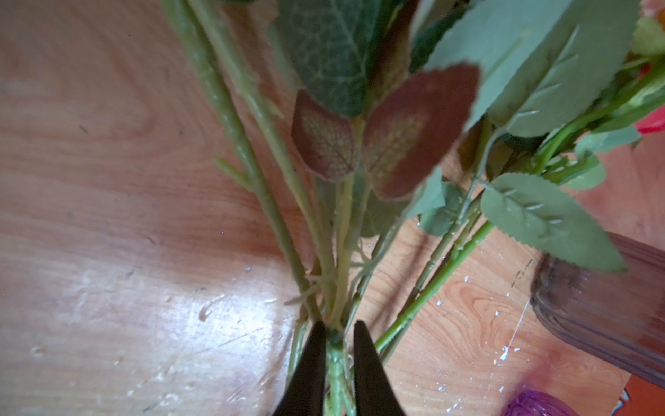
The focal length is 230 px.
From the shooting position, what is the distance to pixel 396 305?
0.15 meters

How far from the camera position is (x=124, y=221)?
84 millimetres

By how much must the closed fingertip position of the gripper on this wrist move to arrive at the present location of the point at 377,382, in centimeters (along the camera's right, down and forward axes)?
(1.1, -0.4, -3.0)

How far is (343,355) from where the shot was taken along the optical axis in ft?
0.31

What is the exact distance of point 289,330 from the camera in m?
0.12

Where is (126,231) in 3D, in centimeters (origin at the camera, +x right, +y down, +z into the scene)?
(-7.7, 1.1, 8.5)

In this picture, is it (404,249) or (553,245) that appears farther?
(404,249)

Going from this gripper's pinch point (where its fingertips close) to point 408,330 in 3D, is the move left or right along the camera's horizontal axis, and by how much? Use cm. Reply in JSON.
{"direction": "right", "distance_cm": 5.0}

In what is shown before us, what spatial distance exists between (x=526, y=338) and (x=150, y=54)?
1.159 feet

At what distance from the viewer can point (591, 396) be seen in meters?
0.39

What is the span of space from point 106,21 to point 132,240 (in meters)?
0.07

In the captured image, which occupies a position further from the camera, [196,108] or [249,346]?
[249,346]

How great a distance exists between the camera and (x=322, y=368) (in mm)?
76

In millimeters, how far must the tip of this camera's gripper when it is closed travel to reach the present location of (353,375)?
26

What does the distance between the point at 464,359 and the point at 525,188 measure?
0.518 feet

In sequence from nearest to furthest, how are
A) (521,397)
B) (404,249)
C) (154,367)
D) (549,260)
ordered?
(154,367)
(404,249)
(549,260)
(521,397)

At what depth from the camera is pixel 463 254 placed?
0.13 meters

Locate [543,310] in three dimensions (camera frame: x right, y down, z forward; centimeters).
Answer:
(18.9, 9.5, 21.5)

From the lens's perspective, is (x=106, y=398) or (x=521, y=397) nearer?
(x=106, y=398)

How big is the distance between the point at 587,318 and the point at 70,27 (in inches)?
13.10

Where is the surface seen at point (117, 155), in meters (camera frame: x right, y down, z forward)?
(-0.075, -0.014, 0.079)

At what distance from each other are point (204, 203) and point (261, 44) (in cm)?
6.2

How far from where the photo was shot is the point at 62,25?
6.8 cm

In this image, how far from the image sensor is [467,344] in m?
0.20

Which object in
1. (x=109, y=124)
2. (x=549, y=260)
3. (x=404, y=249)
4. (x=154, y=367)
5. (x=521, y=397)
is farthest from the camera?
(x=521, y=397)

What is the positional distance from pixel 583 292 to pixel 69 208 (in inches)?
12.40

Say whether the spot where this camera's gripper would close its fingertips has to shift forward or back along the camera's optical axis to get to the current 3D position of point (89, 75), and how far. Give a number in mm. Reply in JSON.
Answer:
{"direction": "back", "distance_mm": 21}
